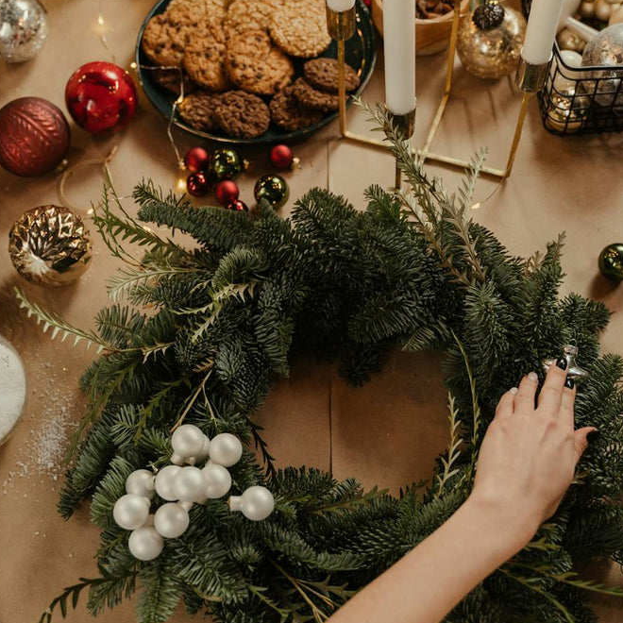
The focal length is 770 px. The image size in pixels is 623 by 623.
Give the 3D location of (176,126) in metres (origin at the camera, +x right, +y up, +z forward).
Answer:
(-0.20, 0.27, 1.13)

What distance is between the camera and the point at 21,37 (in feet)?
3.75

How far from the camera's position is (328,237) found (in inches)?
32.6

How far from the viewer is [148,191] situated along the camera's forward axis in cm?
86

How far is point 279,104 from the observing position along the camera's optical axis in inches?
42.3

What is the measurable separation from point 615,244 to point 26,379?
30.1 inches

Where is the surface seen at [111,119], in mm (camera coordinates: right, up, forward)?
(-280, 270, 1087)

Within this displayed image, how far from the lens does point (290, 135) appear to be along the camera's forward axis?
1059mm

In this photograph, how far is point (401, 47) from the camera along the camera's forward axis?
79cm

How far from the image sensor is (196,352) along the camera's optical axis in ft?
2.64

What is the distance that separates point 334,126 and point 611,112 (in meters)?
0.39

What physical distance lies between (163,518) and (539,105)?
30.9 inches

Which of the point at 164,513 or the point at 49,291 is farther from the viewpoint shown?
the point at 49,291

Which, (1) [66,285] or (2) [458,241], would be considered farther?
(1) [66,285]

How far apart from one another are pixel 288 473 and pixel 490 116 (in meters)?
0.63

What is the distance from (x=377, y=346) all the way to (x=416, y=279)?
136mm

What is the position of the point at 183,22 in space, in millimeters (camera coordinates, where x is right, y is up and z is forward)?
(-188, 425, 1135)

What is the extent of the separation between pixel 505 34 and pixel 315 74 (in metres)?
0.27

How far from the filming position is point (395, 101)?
0.84 m

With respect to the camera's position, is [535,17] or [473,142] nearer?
[535,17]

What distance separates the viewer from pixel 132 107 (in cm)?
111
